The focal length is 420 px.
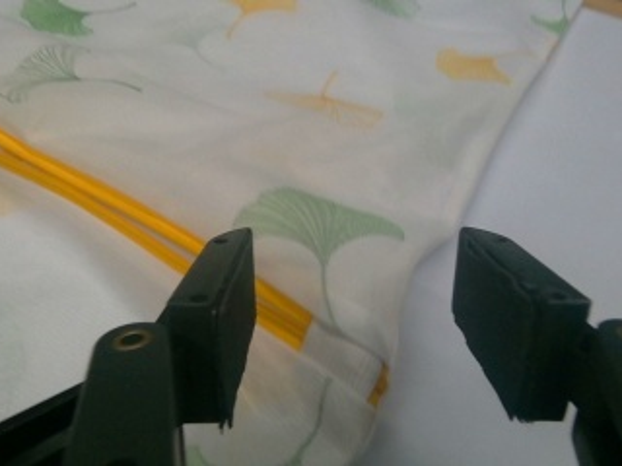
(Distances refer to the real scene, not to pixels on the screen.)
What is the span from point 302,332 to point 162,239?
7.0cm

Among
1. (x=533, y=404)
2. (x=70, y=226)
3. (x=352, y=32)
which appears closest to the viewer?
(x=533, y=404)

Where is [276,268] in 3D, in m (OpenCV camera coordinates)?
(-0.014, 0.014, 0.171)

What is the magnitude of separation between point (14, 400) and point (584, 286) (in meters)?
0.223

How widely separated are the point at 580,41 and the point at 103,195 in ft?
1.156

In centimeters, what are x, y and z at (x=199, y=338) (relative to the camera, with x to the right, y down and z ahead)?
(-1.8, 1.7, 6.8)

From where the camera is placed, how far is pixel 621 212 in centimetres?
21.4

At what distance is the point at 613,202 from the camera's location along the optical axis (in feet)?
0.715

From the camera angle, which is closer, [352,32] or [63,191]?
[63,191]

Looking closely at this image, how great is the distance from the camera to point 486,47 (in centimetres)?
29.9

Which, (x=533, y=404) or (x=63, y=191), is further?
(x=63, y=191)

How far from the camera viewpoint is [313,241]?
0.587 feet

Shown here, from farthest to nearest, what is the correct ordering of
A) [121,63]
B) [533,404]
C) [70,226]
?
[121,63] → [70,226] → [533,404]

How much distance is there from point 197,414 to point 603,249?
0.205 m

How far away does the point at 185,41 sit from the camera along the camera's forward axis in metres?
0.262

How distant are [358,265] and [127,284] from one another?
0.091 m

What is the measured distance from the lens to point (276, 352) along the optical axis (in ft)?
0.479

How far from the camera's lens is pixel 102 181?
18.8 centimetres

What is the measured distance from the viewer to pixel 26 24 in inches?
10.07

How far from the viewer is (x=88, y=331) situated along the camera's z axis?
15.1 centimetres

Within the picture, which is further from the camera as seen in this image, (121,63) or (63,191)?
(121,63)

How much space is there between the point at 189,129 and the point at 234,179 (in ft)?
0.140

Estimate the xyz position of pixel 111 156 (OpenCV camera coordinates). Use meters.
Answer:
(-0.092, -0.036, 0.196)
